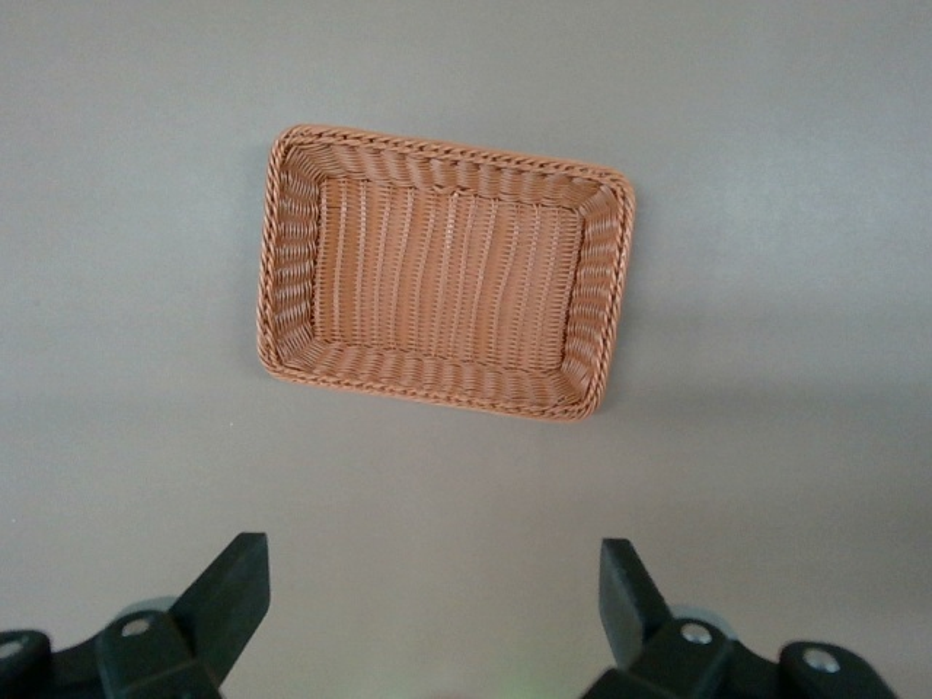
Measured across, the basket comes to 24.2 cm.
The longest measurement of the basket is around 34.6 cm.
